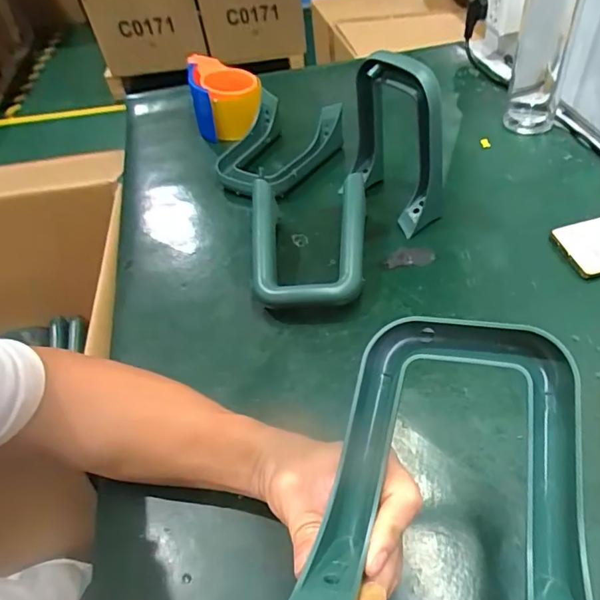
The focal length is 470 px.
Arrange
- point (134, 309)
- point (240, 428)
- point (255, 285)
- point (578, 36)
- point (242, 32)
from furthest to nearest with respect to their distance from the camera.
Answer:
point (242, 32), point (578, 36), point (134, 309), point (255, 285), point (240, 428)

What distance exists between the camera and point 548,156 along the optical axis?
1.989 feet

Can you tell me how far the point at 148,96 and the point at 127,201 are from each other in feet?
0.84

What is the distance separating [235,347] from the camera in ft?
1.51

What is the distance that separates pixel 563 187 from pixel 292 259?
0.34 metres

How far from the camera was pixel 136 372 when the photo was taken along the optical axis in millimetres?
371

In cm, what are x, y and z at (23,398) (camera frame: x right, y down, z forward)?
(-18.3, 6.7, 33.3)

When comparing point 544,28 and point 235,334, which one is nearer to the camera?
point 235,334

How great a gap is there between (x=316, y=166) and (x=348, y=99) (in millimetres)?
198

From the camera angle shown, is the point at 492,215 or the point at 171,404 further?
the point at 492,215

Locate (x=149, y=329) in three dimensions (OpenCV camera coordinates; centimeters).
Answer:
(-14.9, 3.2, 49.4)

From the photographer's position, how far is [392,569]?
22.3 cm

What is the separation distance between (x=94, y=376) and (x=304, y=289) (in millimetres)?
191

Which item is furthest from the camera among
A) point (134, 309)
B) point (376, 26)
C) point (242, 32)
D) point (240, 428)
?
point (242, 32)

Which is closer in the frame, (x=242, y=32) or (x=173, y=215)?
(x=173, y=215)

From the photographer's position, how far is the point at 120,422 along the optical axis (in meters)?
0.34

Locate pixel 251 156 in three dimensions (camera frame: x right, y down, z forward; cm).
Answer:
(-6.2, -18.9, 66.7)

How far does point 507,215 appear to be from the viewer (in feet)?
1.77

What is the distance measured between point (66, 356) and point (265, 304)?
17.8 centimetres

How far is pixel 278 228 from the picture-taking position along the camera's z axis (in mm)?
569

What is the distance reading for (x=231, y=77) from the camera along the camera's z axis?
2.449ft

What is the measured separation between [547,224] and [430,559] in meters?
0.38

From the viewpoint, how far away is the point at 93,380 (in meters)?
0.36
